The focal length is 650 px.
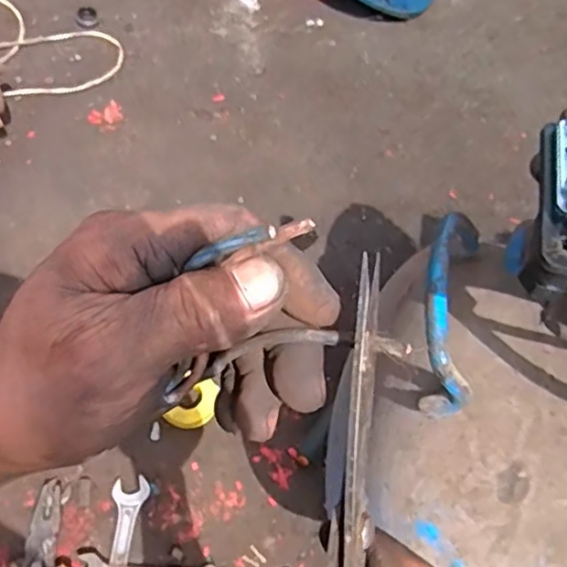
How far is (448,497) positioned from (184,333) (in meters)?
0.27

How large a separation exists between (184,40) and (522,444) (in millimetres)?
1023

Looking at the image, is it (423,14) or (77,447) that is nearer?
(77,447)

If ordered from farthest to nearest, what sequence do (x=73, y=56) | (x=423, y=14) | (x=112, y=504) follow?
1. (x=423, y=14)
2. (x=73, y=56)
3. (x=112, y=504)

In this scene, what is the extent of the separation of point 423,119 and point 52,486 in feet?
2.92

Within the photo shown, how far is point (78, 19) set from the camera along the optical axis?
1.17 metres

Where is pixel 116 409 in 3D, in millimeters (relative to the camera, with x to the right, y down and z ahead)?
(-49, 37, 187)

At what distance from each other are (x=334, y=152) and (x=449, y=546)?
2.523ft

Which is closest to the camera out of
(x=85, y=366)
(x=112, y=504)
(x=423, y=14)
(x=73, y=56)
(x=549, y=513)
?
(x=85, y=366)

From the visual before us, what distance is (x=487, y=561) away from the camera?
0.40 meters

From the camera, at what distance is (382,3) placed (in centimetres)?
132.1

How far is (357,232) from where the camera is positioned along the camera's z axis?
992 mm

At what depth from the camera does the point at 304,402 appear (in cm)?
21.2

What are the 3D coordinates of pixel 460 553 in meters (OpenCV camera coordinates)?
(0.106, 0.164, 0.404)

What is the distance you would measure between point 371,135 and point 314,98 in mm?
123

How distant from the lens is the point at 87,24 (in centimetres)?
116.6

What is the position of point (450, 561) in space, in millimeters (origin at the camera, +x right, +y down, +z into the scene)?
(101, 169, 406)

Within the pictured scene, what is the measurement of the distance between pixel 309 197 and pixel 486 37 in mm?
651

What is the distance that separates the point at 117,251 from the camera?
0.630ft

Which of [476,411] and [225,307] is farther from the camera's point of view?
[476,411]

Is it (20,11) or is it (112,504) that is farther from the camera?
(20,11)

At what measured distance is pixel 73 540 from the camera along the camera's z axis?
0.68 m

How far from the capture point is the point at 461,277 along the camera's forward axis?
0.46 meters
